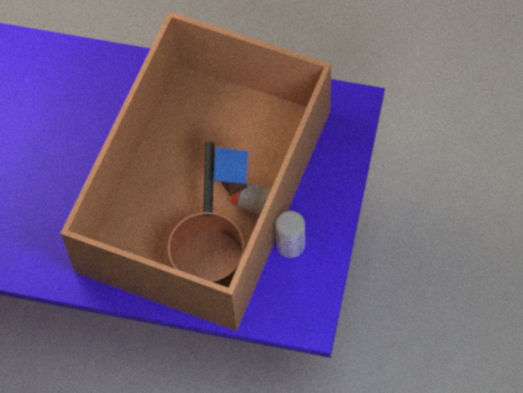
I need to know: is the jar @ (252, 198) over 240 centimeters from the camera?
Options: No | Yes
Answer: Yes
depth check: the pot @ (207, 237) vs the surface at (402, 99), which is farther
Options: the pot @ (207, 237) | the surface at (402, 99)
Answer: the surface at (402, 99)
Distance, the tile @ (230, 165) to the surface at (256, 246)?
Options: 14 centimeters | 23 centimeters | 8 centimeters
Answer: 23 centimeters
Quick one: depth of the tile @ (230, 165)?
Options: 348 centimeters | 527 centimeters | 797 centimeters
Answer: 348 centimeters
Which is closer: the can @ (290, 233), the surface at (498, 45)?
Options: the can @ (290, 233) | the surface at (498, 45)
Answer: the can @ (290, 233)
